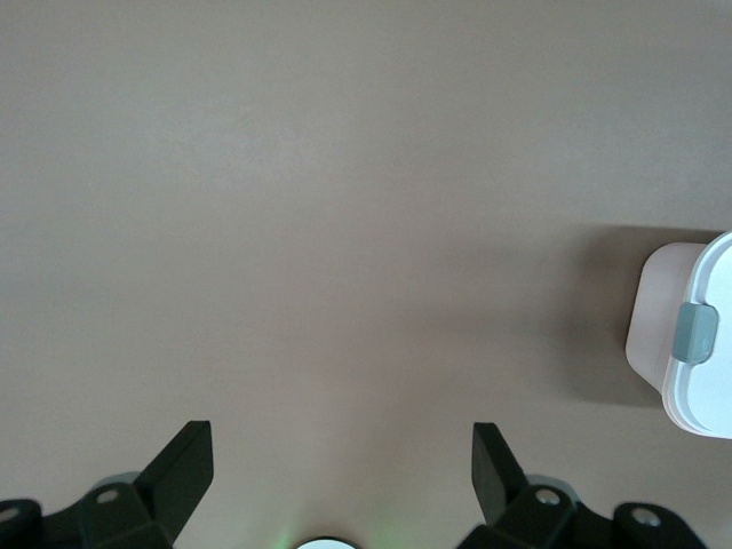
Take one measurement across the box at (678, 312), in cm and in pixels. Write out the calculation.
Physical size: about 22.2 cm
Opposite edges: (678, 244), (678, 426)
Size in the image = 426 - 244 = 182 px
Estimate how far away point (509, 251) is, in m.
0.616
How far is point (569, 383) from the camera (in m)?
0.653
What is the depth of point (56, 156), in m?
0.596
